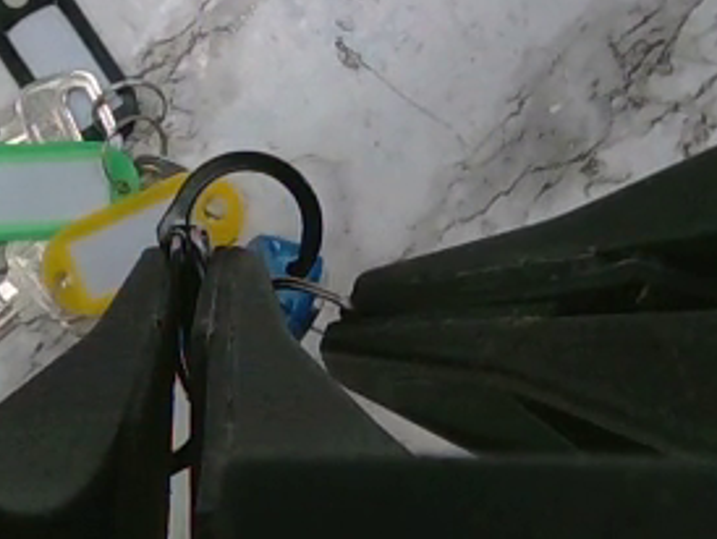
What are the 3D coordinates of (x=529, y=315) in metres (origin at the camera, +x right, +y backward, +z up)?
(0.019, -0.118, -0.005)

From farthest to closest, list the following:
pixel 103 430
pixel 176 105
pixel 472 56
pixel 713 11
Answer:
pixel 713 11, pixel 472 56, pixel 176 105, pixel 103 430

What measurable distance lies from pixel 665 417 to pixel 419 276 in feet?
0.150

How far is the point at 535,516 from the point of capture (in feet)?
0.114

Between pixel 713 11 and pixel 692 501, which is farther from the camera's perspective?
pixel 713 11

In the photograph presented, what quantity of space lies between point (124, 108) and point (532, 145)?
10.7 centimetres

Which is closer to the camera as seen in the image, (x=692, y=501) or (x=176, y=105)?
(x=692, y=501)

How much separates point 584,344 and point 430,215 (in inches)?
6.19

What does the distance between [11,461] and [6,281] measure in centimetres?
16.4

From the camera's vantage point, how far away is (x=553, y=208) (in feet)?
0.899

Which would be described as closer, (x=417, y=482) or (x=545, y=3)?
(x=417, y=482)

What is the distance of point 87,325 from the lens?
234 millimetres

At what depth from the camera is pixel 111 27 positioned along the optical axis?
23.8cm

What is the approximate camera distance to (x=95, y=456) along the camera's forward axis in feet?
0.251

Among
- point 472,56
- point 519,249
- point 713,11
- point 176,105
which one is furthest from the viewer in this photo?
point 713,11

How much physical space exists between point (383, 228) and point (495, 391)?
0.139 metres

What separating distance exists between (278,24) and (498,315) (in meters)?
0.150

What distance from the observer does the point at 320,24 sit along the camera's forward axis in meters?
0.255

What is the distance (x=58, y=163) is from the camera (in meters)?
0.227

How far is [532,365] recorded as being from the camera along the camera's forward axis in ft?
0.367

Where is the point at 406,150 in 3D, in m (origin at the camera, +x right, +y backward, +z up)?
(0.012, -0.261, 0.030)

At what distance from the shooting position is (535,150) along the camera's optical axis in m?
0.273

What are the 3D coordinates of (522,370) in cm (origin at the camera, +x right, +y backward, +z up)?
(1.7, -11.3, -1.0)
